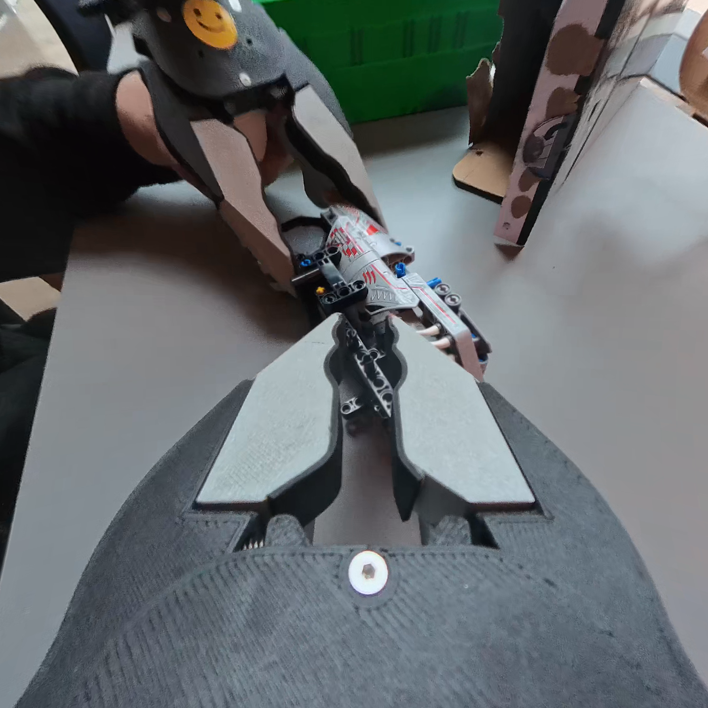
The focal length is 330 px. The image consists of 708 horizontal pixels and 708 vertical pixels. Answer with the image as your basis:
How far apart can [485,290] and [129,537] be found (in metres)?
0.226

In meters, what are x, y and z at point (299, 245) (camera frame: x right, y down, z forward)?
(-0.034, -0.070, 0.211)

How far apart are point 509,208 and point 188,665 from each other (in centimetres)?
26.1

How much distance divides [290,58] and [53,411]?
260 millimetres

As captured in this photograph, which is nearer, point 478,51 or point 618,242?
point 618,242

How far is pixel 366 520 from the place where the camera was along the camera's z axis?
165 mm

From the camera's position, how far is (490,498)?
6.4cm

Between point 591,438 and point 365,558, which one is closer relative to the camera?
point 365,558

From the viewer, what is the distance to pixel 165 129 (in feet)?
0.542

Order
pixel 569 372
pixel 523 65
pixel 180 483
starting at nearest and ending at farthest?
pixel 180 483 < pixel 569 372 < pixel 523 65

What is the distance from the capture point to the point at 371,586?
5.3cm

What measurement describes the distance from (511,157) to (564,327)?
0.597 ft

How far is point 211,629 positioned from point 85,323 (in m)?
0.272

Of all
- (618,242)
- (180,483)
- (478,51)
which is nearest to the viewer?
(180,483)

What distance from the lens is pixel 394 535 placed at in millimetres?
161

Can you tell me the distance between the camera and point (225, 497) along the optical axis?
0.216 ft

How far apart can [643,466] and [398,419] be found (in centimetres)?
16.6

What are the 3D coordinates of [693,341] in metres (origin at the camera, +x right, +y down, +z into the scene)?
(0.211, -0.007, 0.192)

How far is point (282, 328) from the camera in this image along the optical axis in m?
0.227

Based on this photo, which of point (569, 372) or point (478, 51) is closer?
point (569, 372)

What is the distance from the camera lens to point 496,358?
200mm

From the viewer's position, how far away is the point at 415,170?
0.295 metres

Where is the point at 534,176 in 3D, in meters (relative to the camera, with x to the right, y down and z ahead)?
(0.114, -0.112, 0.198)
